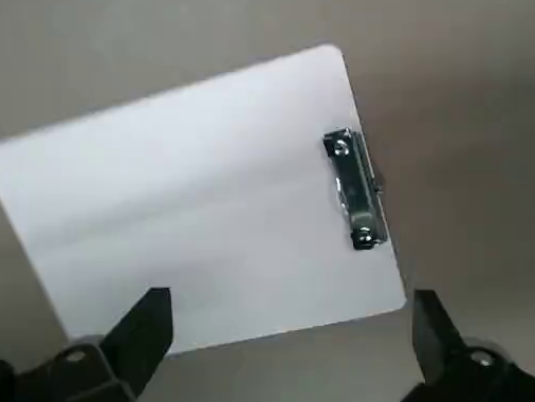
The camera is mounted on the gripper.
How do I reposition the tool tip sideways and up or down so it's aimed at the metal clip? 3.4cm to the right; 1.2cm up
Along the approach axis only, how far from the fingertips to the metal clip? 15.5cm
